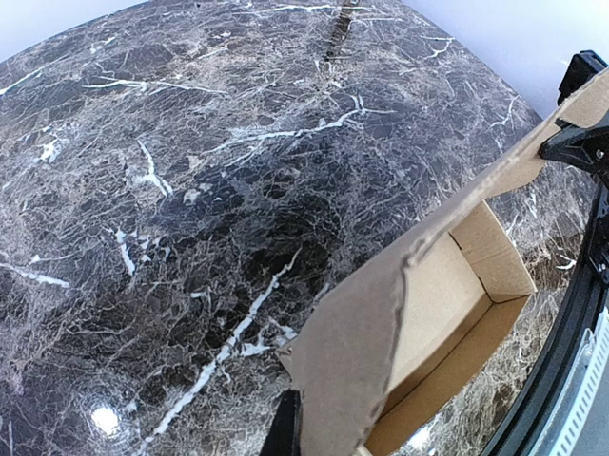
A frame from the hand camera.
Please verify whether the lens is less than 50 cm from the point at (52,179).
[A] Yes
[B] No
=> A
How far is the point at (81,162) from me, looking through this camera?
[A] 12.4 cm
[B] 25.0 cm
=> B
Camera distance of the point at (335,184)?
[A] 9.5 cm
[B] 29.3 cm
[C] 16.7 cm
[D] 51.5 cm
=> B
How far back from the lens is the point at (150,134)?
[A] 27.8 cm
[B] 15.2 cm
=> A
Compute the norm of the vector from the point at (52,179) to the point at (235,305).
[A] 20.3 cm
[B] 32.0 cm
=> A
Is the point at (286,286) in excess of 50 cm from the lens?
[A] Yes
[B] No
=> B
